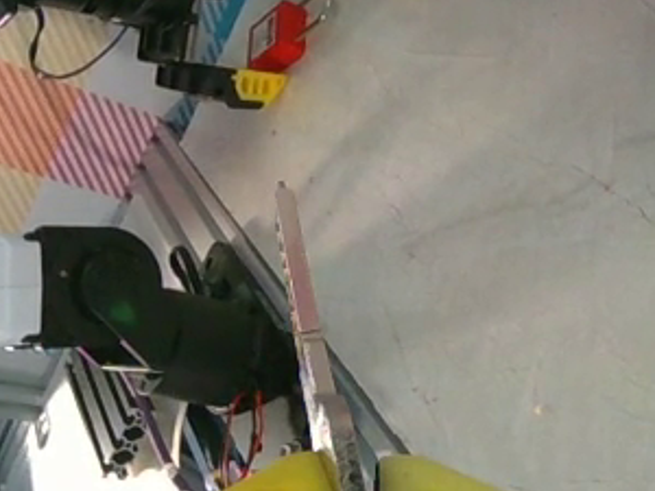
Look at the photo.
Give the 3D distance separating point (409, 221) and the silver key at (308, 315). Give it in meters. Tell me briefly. Looks like 0.351 m.
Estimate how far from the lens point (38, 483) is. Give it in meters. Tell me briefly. Around 0.774 m.
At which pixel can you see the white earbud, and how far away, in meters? There isn't a white earbud in this view.
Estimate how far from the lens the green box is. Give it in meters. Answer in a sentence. No green box in view, so I can't say.
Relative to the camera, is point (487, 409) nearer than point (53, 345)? Yes.
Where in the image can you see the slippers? I don't see the slippers anywhere in the frame.
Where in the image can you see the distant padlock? (280, 36)
